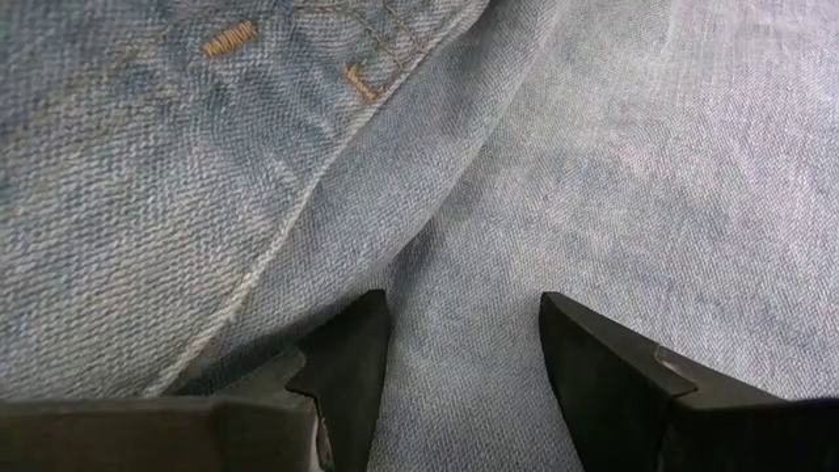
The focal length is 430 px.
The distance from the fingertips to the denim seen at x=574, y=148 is three inches.
